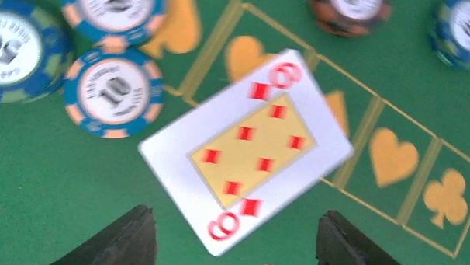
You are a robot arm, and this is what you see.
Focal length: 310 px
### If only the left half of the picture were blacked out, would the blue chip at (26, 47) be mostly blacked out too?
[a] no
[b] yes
b

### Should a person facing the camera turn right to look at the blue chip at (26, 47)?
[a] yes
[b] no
a

